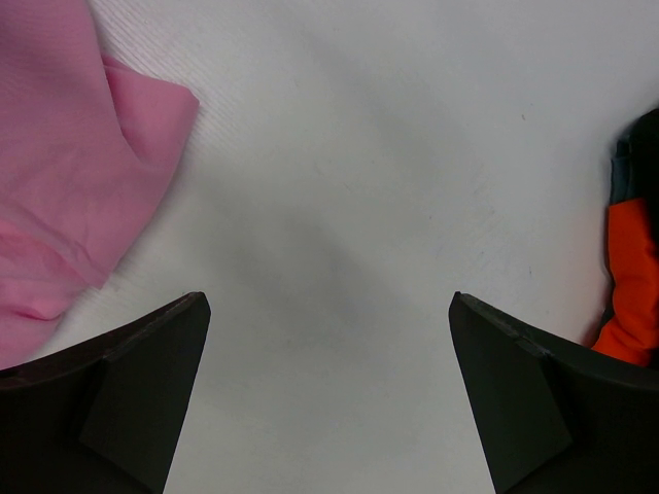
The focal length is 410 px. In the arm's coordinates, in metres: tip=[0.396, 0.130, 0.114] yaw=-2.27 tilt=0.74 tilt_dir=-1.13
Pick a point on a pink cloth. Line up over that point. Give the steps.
Pink cloth: pixel (95, 131)
Where the gripper would land: (266, 246)
Error right in the image ≈ -0.082 m
Error up in the image ≈ 0.067 m
Image right, in the arm's axes = (cos(yaw), sin(yaw)) = (cos(-2.27), sin(-2.27)) = (-0.644, -0.765)
Image up, in the arm's axes = (-sin(yaw), cos(yaw)) = (0.765, -0.644)
Move = error right × image right + error up × image up = -0.082 × (-0.644, -0.765) + 0.067 × (0.765, -0.644) = (0.104, 0.020) m
Target = tip + move = (0.396, 0.130) + (0.104, 0.020) = (0.500, 0.150) m
Length of the move = √(0.104² + 0.020²) = 0.106 m
Lined up before the move (within 0.02 m)? 0.106 ≥ 0.02, so no
